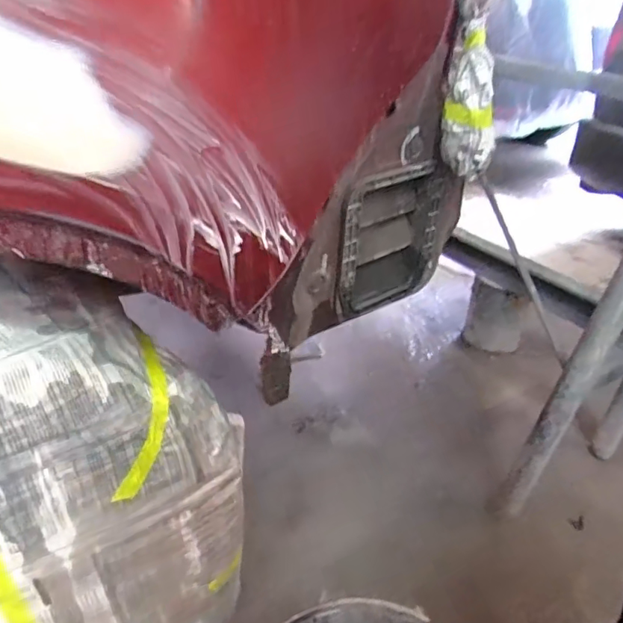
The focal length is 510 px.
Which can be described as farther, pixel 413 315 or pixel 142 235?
pixel 413 315

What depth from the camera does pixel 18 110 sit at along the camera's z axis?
0.910ft

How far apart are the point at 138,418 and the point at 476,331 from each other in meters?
1.177

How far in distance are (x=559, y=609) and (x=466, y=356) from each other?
2.131 feet

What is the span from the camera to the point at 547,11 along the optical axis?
2.030 metres

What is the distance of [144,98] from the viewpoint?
1.047ft

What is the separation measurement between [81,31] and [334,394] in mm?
1064

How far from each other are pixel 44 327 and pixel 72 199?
143 millimetres

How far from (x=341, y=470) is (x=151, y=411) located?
2.591 feet

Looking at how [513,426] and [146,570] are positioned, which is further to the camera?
[513,426]

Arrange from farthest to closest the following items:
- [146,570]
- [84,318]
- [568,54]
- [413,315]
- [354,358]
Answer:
1. [568,54]
2. [413,315]
3. [354,358]
4. [146,570]
5. [84,318]

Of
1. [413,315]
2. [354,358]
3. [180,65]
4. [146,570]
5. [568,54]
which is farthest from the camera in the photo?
[568,54]

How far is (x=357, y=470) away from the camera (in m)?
1.166

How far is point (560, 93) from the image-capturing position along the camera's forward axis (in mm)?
2055

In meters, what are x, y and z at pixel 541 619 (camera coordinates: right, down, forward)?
(0.403, 0.538, 0.890)

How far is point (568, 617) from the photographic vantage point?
87.1 centimetres

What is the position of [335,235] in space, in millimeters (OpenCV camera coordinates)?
(26, -82, 560)

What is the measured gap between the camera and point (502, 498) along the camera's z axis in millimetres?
1060

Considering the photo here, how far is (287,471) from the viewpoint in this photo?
3.742ft

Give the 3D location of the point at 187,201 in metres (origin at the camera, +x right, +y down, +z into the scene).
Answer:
(-0.084, -0.074, 0.349)

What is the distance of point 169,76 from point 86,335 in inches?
8.52

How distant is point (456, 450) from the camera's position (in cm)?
113.1

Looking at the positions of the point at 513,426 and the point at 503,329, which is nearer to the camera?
the point at 513,426
